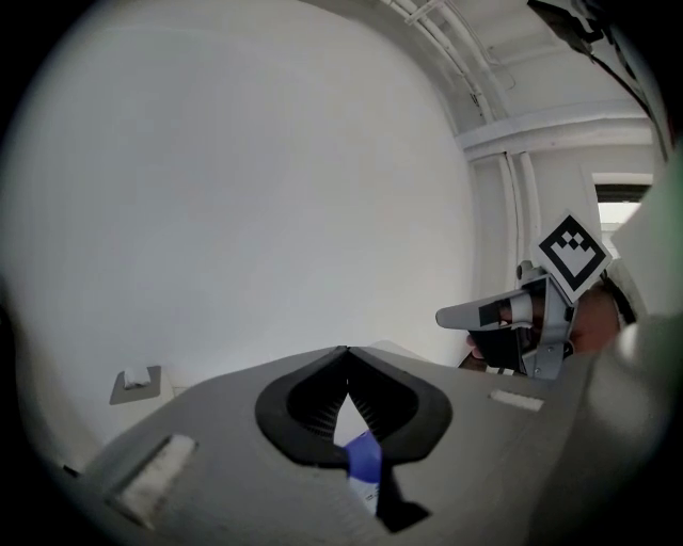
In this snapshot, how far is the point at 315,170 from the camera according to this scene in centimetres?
37.0

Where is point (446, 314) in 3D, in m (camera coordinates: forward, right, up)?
(0.161, 0.117, -0.051)

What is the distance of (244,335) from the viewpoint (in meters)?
0.309

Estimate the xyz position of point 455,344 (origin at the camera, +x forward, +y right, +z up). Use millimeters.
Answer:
(994, 835, -564)

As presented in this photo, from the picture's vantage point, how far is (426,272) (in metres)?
0.662

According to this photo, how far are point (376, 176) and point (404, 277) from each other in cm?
37.2

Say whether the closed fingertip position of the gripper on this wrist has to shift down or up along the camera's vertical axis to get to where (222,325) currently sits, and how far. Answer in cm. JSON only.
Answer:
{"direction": "down", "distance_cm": 6.6}

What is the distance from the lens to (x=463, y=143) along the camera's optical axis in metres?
0.913

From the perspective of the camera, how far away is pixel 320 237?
39.2cm

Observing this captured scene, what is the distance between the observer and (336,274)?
42.3 centimetres

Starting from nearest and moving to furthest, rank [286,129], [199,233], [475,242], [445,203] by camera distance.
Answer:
[199,233]
[286,129]
[445,203]
[475,242]

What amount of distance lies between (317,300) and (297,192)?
0.878ft

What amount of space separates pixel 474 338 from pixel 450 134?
4.927 ft

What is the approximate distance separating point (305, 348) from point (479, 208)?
1.736 metres

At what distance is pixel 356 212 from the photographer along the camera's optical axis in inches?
17.57

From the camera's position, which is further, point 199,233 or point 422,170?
point 422,170

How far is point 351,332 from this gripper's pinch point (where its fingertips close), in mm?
380

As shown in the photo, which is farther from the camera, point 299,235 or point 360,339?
point 360,339

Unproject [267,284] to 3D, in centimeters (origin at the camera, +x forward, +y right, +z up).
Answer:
(33.2, -16.5, -3.2)

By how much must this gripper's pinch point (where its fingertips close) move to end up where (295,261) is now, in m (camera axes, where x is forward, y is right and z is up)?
(0.252, -0.118, 0.071)

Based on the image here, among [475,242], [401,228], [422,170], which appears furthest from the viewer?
[475,242]

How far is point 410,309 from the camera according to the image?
24.27 inches

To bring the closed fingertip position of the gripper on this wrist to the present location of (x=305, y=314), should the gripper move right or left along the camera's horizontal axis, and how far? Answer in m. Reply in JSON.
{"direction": "left", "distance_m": 0.100}

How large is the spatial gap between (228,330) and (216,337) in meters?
0.034

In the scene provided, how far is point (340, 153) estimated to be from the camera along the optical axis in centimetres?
40.5

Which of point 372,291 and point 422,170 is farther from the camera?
point 422,170

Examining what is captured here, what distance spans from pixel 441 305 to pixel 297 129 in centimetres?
96.0
